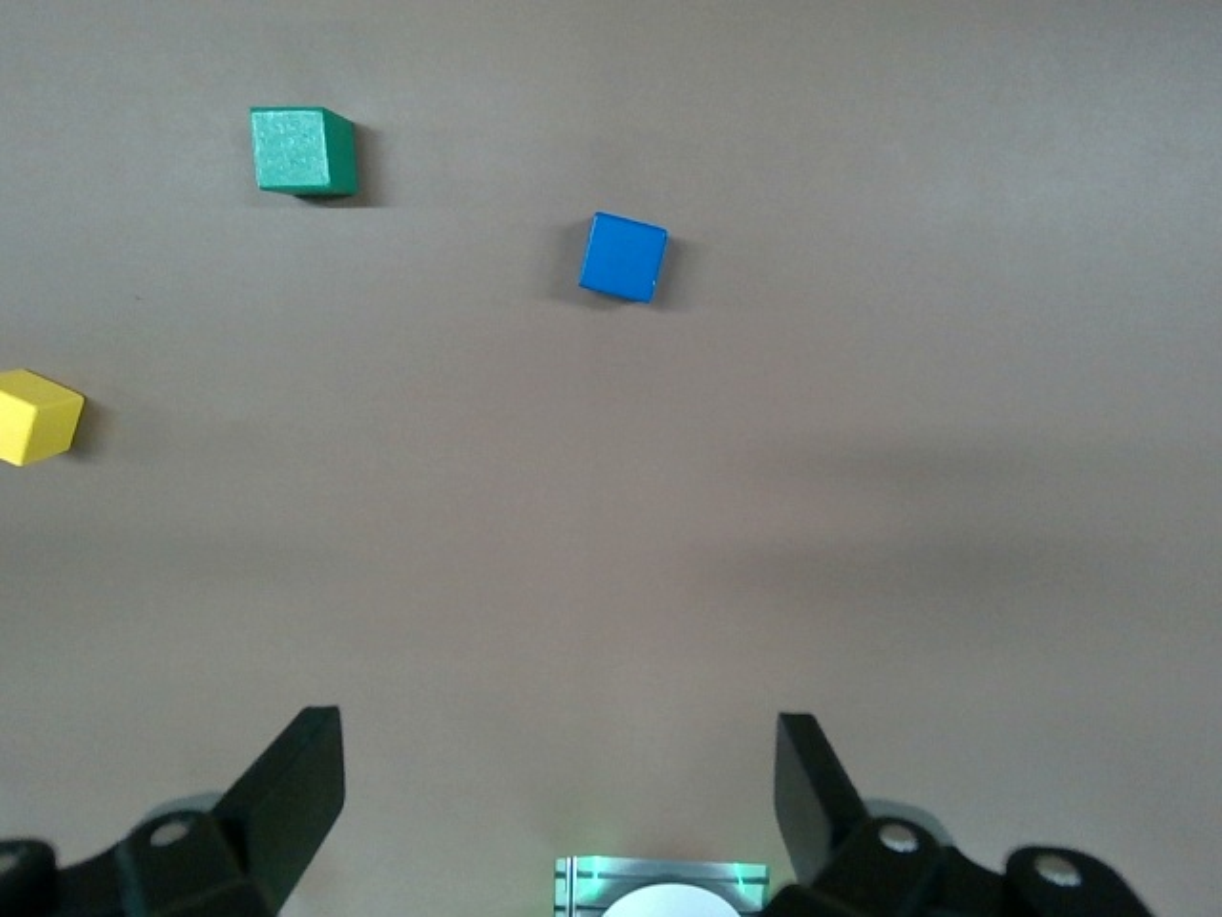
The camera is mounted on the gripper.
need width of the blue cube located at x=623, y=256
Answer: 5.3 cm
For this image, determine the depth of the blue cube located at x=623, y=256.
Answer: 49.0 cm
